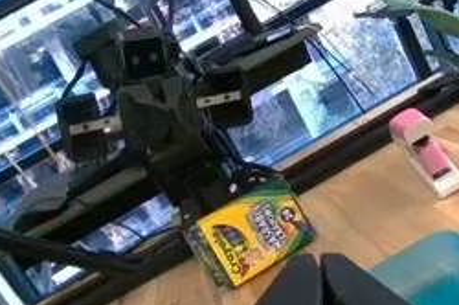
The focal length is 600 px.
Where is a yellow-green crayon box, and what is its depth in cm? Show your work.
Location: (254, 230)
Opposite edges: (202, 262), (299, 206)
Apparent size = sqrt((299 - 202)^2 + (262 - 206)^2) = 112 px
True size ≈ 12.1 cm
Depth = focal length * true size / apparent size = 600 * 12.1 / 112 = 64.8 cm
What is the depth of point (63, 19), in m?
3.199
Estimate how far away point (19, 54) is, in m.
3.192
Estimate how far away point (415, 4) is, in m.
0.348
